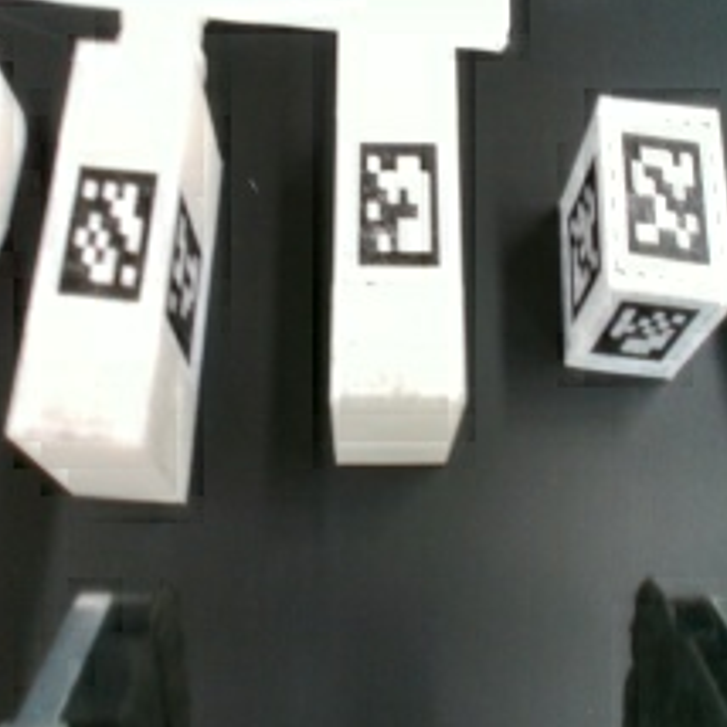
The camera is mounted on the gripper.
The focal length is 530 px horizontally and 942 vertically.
**how about the point at column 287, row 127, is it farther than 40 cm from the camera
A. Yes B. No**
B.

**what is distance of the point at column 677, row 287 to the camera
A. 6.3 cm B. 12.7 cm**
B.

**Is the point at column 521, row 242 in excess of 13 cm from the lens?
A. No B. Yes**
B.

**Distance between the point at column 35, row 236 and the point at column 589, row 405 please
A. 16.4 cm B. 33.4 cm**
A.

**What's the depth of the point at column 589, row 405 in this frame?
A. 15.0 cm B. 9.2 cm**
A.

**Which is closer: the point at column 35, row 236, the point at column 623, row 168?
A. the point at column 623, row 168 B. the point at column 35, row 236**
A.

**Estimate the distance from the camera to the point at column 140, row 239.
A. 12.6 cm B. 6.7 cm C. 23.7 cm**
A.

